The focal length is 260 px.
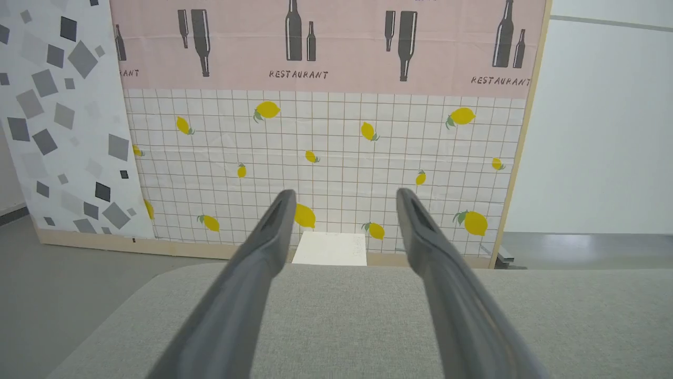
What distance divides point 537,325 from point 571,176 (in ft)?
3.398

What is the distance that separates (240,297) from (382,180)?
0.798m

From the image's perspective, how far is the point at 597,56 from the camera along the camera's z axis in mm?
864

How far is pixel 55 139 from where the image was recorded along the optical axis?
33.55 inches

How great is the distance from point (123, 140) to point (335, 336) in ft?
3.143

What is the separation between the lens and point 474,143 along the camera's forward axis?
0.792 metres

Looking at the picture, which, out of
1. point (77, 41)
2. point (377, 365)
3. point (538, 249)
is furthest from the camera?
point (538, 249)

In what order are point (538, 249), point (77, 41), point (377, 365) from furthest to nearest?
point (538, 249), point (77, 41), point (377, 365)

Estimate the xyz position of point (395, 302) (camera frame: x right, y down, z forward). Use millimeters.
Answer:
(74, 151, 315)

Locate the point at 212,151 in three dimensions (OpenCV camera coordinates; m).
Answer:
(-0.401, -0.092, 0.841)

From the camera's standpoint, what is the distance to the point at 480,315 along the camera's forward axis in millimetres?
61

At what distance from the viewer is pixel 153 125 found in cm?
82.2

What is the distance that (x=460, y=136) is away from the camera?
2.586 ft

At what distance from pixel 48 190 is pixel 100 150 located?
0.319 m

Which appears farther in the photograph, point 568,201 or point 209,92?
point 568,201

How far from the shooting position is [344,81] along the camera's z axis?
2.486 ft

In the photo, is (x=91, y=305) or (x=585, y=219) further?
(x=585, y=219)

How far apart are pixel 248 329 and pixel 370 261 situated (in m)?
0.923

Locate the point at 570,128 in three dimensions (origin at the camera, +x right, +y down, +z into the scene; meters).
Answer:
(0.893, -0.193, 0.943)

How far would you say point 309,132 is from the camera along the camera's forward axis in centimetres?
80.7

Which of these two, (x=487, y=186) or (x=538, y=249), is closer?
(x=487, y=186)

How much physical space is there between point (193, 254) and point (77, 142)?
55.5 centimetres

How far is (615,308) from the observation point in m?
0.299
